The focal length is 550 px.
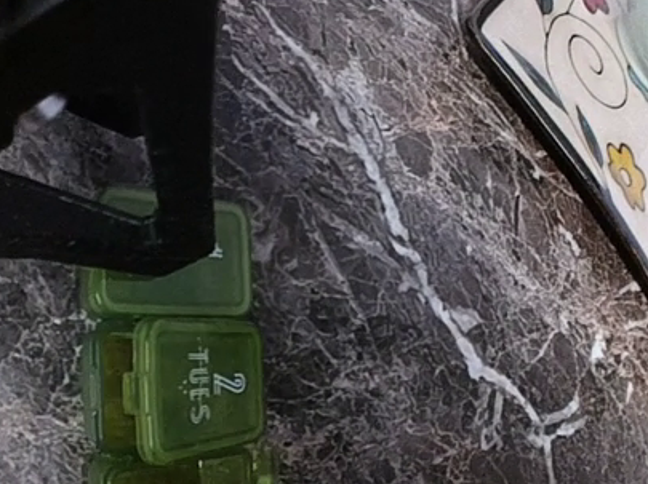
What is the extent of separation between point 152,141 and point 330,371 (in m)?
0.104

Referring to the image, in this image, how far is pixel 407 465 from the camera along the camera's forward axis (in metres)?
0.162

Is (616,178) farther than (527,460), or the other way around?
(616,178)

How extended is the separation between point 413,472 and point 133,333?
103 mm

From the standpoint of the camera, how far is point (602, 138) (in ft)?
0.738

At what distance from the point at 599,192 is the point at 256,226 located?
0.137 meters

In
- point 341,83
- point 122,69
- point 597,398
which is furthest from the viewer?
point 597,398

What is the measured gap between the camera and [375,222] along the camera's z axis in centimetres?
17.5

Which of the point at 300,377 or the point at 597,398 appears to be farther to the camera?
the point at 597,398

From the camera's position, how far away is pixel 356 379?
160 millimetres

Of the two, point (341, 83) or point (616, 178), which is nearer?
point (341, 83)

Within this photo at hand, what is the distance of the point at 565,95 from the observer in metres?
0.219

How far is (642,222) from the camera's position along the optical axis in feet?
0.721

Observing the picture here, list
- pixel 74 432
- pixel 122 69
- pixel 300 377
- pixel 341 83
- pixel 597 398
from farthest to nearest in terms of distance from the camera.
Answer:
pixel 597 398 > pixel 341 83 > pixel 300 377 > pixel 74 432 > pixel 122 69

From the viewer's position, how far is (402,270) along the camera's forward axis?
0.175m

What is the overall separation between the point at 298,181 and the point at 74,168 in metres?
0.067

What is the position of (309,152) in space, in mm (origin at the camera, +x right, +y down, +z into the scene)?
(-4, -28, 170)

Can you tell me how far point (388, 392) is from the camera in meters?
0.164

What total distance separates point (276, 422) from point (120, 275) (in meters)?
0.065

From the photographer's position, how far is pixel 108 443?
0.107 metres

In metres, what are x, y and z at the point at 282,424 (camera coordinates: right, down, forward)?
(-0.011, 0.051, 0.148)

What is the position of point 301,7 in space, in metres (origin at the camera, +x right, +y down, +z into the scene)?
(-0.006, -0.083, 0.183)

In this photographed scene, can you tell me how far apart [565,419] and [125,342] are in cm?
16.8
